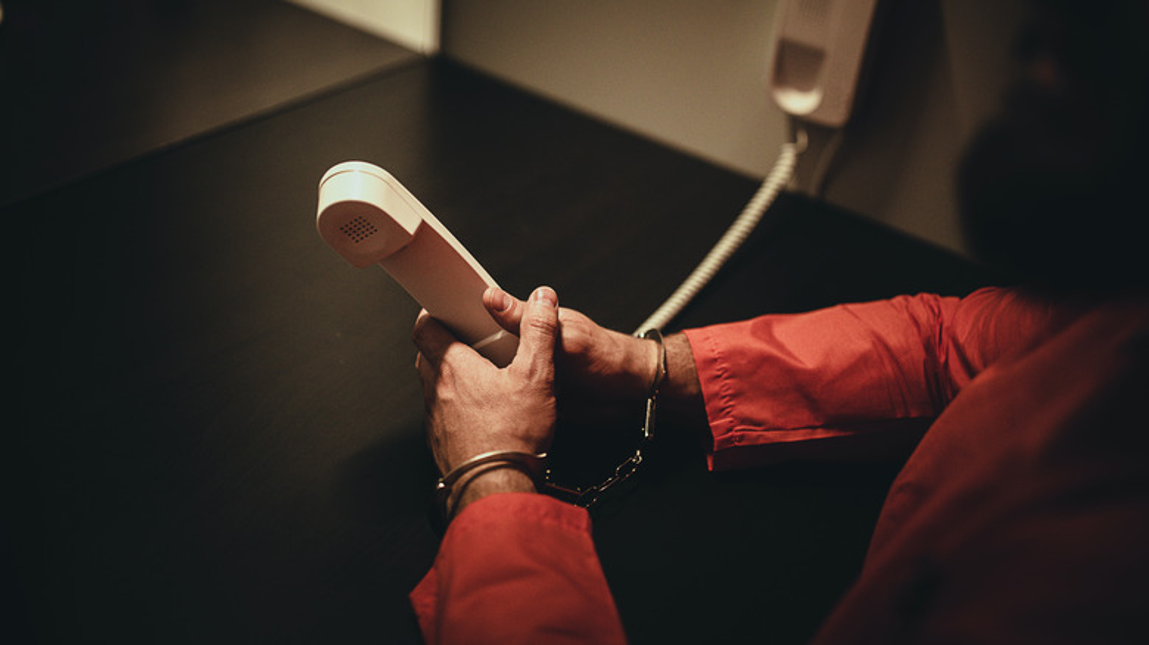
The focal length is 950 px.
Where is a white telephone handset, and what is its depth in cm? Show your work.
Pixel: (410, 252)
Endpoints: (324, 174), (514, 351)
Size in the image = √((514 - 324)² + (351 - 174)²) = 260 px
Physical size ≈ 17.0 cm
Depth = focal length × physical size / size in the image = 950 × 17.0 / 260 = 62.1 cm
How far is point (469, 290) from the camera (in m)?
0.664
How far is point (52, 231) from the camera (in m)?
0.849
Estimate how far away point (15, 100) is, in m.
0.926
